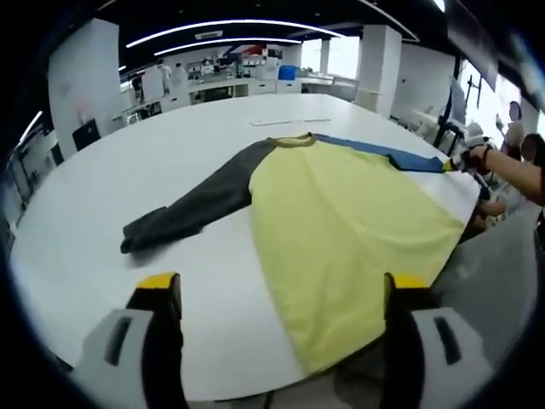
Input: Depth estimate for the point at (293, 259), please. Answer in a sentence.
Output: From the viewpoint of this photo, the point at (293, 259) is 7.9 in away.
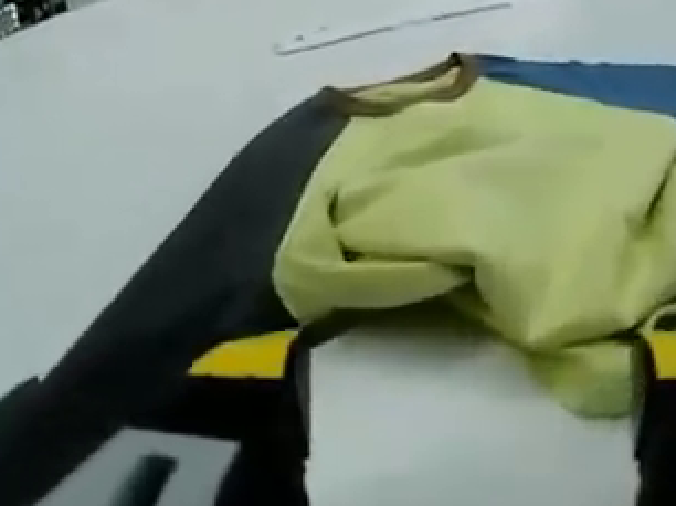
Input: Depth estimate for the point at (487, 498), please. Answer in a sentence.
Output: From the viewpoint of this photo, the point at (487, 498) is 6.1 in away.
